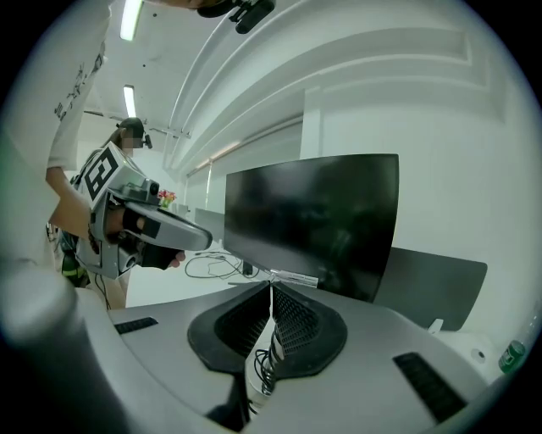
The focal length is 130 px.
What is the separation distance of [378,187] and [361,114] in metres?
0.441

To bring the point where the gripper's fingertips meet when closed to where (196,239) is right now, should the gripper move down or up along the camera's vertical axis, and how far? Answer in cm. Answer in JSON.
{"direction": "up", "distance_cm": 2.6}

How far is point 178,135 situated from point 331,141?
1.919 metres

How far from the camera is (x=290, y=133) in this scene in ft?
2.779

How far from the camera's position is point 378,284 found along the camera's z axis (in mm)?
203

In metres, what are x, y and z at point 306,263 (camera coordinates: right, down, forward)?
(0.090, 0.125, 0.317)

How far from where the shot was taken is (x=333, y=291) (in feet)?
0.877

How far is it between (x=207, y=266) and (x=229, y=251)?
0.521 feet

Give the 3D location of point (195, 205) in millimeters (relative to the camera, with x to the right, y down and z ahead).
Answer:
(-1477, -193, 2255)

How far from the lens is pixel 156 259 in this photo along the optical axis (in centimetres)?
13.7

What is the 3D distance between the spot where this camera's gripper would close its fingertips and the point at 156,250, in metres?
0.151

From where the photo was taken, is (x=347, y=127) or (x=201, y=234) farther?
(x=347, y=127)

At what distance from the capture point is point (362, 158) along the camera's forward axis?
22.5 centimetres

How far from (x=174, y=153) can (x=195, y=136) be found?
2.688 feet

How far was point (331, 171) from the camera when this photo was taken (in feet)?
0.885

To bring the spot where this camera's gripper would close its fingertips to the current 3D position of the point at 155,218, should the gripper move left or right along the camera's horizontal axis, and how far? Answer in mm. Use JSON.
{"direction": "left", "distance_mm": 110}

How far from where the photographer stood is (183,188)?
2.924 m

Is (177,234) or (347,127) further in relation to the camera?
(347,127)

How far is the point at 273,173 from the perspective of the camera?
0.378 meters

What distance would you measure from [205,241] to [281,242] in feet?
0.843

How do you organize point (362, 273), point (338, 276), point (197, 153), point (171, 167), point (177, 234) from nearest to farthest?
point (177, 234)
point (362, 273)
point (338, 276)
point (197, 153)
point (171, 167)

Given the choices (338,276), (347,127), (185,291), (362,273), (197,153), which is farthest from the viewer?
(197,153)

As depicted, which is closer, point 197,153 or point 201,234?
point 201,234

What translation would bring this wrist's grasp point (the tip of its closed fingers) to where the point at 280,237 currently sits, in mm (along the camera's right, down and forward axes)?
(33, 12, 263)

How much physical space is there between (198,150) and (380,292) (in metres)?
2.469

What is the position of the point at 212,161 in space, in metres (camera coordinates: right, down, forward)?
(-0.893, -0.823, 1.764)

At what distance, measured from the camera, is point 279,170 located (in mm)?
364
